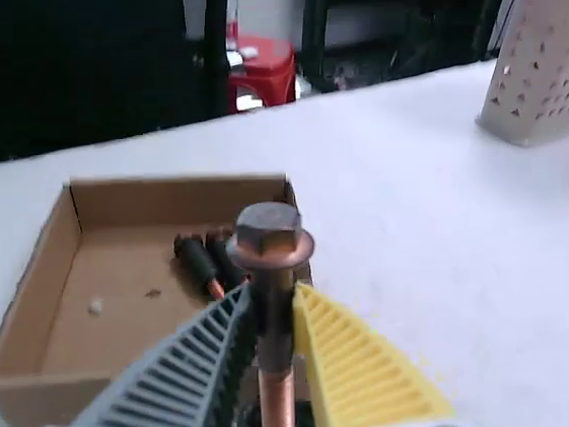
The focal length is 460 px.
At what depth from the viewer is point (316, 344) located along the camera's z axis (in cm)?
10.1

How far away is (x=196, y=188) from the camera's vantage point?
1.040 ft

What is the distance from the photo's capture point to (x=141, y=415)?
8.6cm

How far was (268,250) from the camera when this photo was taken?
11.1cm

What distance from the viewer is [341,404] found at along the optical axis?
0.09 metres

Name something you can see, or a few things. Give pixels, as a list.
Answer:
- upright bolt (269, 239)

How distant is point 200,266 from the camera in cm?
28.3

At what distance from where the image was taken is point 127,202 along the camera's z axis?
1.028ft

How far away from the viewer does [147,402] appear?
0.289 feet
